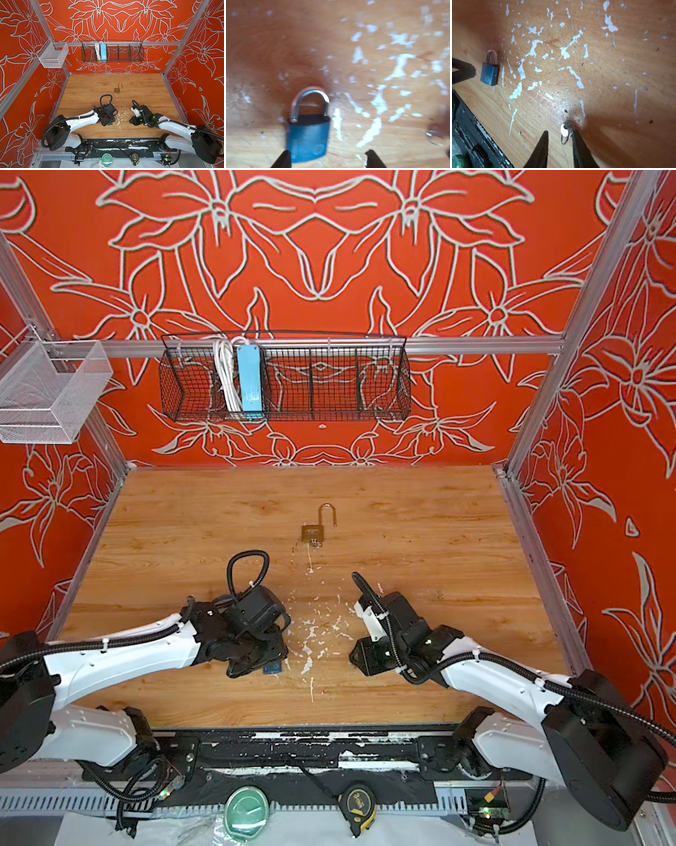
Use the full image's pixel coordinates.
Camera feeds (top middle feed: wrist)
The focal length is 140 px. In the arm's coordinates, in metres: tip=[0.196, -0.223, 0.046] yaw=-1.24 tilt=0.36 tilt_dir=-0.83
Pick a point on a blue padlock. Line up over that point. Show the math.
Blue padlock: pixel (308, 141)
Going straight down, the gripper lands at: (317, 136)
Gap right in the picture ≈ -0.008 m
Gap up in the picture ≈ -0.004 m
Picture right, in the arm's axes = (cos(yaw), sin(yaw)) = (cos(-1.24), sin(-1.24)) = (0.325, -0.946)
Picture up, in the arm's axes = (-sin(yaw), cos(yaw)) = (0.946, 0.325)
Move = gap right × picture right + gap up × picture up = -0.008 × (0.325, -0.946) + (-0.004) × (0.946, 0.325) = (-0.006, 0.006) m
New position = tip + move = (0.196, -0.223) + (-0.006, 0.006) = (0.190, -0.217) m
Length of the move = √((-0.006)² + 0.006²) = 0.008 m
Already lined up (within 0.02 m)? 0.008 < 0.02, so yes
